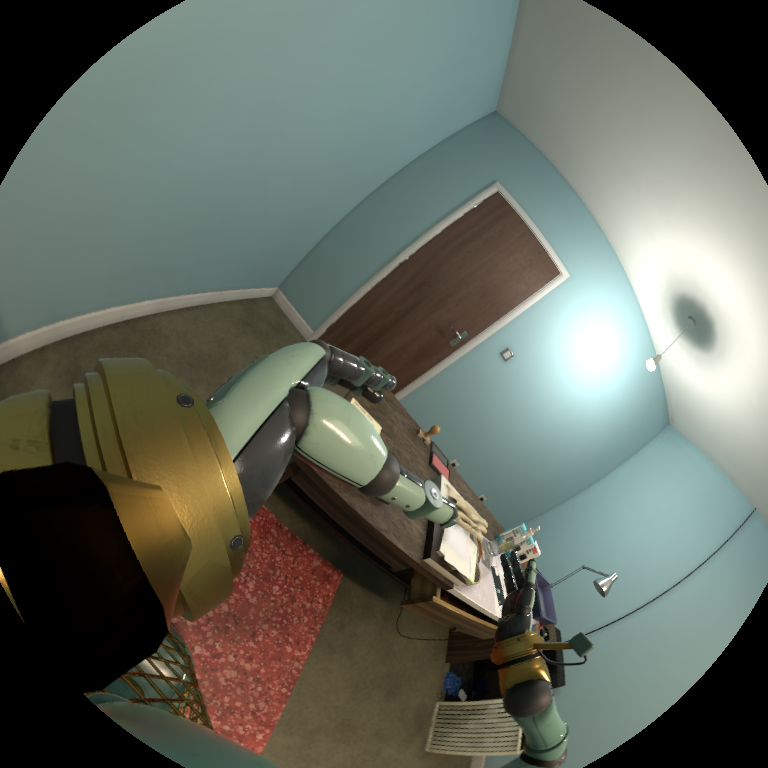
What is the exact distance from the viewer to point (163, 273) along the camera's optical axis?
2.867 feet

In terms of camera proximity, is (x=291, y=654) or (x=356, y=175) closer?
(x=291, y=654)

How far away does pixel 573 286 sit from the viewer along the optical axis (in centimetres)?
154.0

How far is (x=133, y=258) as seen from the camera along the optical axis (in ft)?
2.092

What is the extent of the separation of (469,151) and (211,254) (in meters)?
1.945

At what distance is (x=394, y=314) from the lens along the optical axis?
1.952 meters

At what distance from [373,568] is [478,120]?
3289mm

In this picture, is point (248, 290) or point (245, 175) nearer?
point (245, 175)

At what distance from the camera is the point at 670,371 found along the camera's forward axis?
1.315 m

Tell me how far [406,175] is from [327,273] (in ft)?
3.362

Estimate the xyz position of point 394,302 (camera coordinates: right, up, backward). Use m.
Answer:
(0.080, 0.622, -1.920)

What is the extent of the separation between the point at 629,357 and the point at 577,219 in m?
1.255

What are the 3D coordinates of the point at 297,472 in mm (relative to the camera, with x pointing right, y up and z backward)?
(-188, -192, -522)

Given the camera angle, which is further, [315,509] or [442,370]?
[442,370]

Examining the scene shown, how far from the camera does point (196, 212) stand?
2.456 ft

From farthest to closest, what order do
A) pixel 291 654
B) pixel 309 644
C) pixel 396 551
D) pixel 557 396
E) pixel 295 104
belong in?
pixel 557 396 > pixel 309 644 > pixel 291 654 > pixel 295 104 > pixel 396 551

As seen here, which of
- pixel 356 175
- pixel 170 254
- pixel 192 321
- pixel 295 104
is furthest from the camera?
pixel 356 175

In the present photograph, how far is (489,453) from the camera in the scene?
2.164 m

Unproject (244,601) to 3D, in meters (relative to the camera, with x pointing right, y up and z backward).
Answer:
(-0.540, -0.842, -0.654)

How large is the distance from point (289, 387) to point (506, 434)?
231.4 cm

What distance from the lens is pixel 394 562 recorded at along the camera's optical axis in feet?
1.823

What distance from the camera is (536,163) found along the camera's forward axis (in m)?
1.255

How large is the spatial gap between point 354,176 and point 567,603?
3612mm
